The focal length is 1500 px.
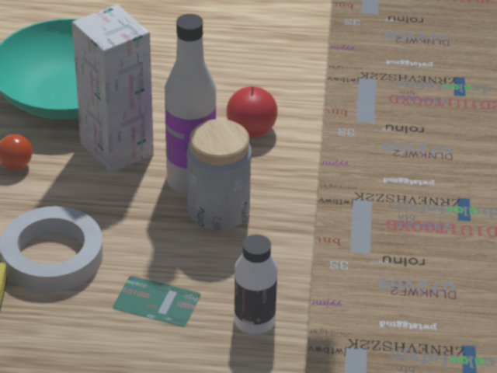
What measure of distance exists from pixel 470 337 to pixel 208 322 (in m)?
1.092

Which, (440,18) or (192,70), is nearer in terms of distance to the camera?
(192,70)

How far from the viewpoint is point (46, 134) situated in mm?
1880

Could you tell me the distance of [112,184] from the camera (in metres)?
1.812

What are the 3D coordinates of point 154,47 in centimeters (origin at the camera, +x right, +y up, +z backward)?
(-12.6, 18.6, -202.1)

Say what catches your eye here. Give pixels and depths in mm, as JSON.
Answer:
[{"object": "bottle", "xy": [186, 98], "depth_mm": 1708}, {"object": "box", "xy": [113, 87], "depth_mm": 1747}]

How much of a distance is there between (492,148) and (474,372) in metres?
0.607

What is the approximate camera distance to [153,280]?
169.2 cm

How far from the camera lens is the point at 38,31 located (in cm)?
197.6

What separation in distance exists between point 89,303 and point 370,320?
1.083m

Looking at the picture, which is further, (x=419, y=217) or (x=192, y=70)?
(x=419, y=217)

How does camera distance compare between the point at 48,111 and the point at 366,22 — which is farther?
the point at 366,22

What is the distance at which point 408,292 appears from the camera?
8.927 feet

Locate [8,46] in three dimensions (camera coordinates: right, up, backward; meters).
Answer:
(-0.312, 0.182, -1.949)

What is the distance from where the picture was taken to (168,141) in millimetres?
1765

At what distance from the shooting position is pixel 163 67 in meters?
1.989

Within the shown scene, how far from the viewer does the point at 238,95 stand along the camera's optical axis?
6.088 feet

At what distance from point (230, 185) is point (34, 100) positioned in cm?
35.2
